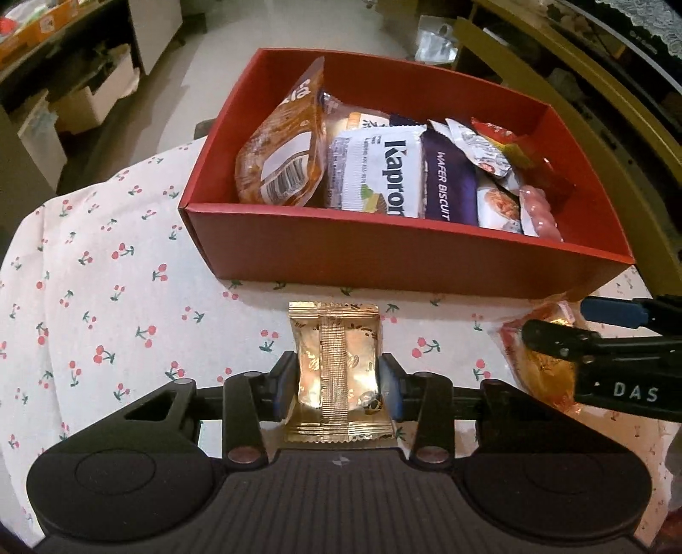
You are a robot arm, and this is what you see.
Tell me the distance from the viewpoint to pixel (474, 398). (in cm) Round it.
Around 9cm.
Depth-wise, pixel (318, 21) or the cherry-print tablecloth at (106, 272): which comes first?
Closer: the cherry-print tablecloth at (106, 272)
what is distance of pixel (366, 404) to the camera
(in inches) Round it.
Roughly 6in.
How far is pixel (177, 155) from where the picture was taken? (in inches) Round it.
9in, roughly.
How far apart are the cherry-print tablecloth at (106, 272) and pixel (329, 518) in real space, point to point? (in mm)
My estimate is 221mm.
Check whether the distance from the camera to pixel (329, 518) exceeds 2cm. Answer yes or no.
Yes
